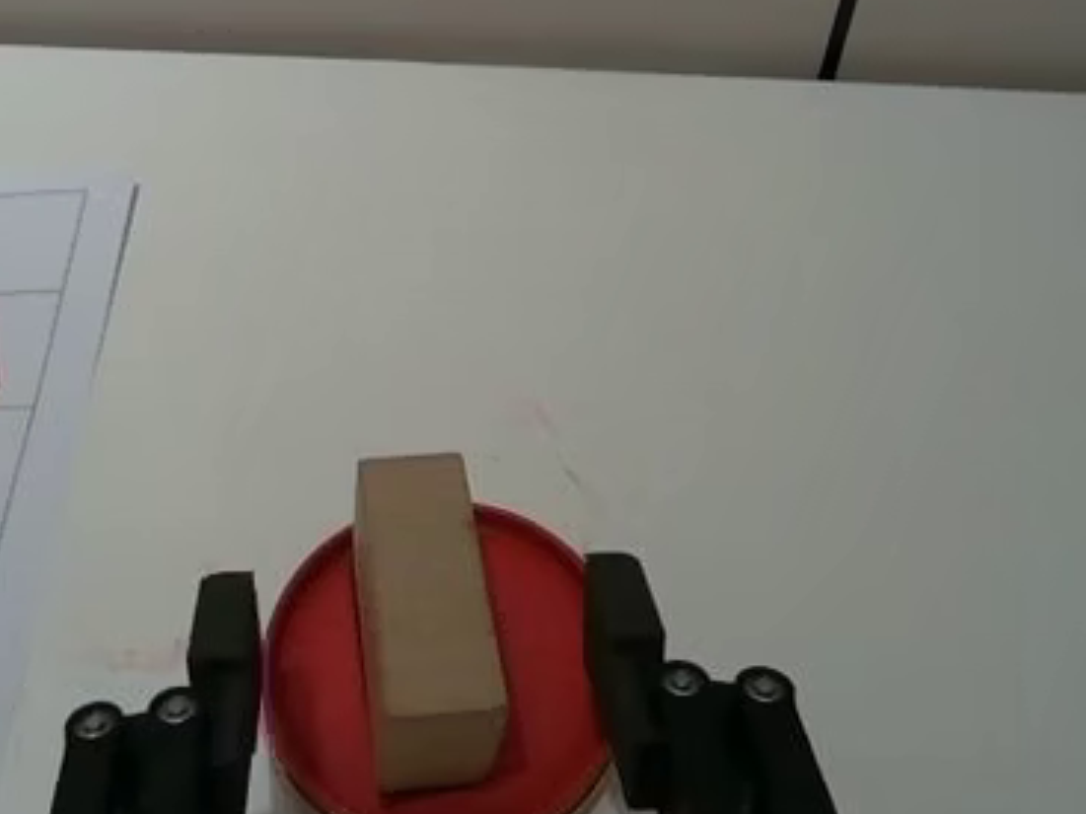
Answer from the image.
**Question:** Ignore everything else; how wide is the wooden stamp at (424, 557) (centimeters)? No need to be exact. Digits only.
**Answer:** 2

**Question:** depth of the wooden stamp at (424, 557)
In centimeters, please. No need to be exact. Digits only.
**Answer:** 18

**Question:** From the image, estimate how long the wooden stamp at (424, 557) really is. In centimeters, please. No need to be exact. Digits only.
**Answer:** 5

